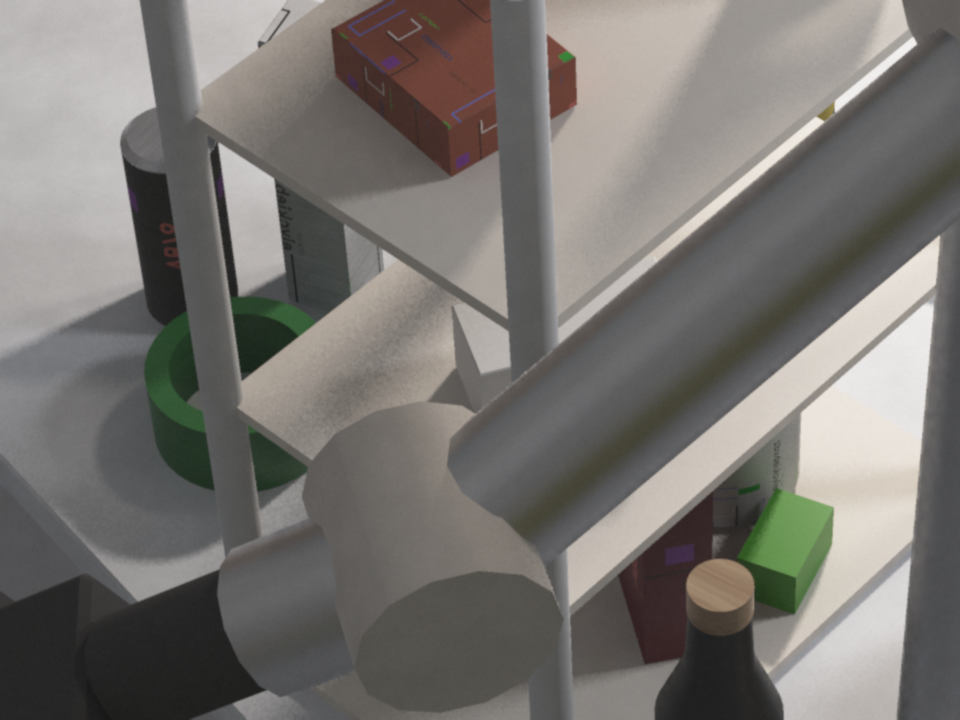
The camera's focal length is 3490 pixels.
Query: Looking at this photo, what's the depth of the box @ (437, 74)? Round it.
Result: Looking through the camera, the box @ (437, 74) is about 1.5 m away.
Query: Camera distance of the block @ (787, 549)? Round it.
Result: The camera is separated from the block @ (787, 549) by 1.8 m.
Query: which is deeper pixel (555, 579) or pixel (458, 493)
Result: Checking pixel (555, 579) against pixel (458, 493), the farther from the camera turns out to be pixel (555, 579).
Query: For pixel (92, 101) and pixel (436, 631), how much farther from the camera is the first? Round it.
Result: Along the optical axis, pixel (92, 101) is offset behind pixel (436, 631) by 1.0 m.
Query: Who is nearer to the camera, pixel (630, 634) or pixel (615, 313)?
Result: Checking pixel (630, 634) against pixel (615, 313), the one with less depth is pixel (615, 313).
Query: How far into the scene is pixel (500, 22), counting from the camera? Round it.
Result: Along the camera's viewing axis, pixel (500, 22) is 1.3 m out.
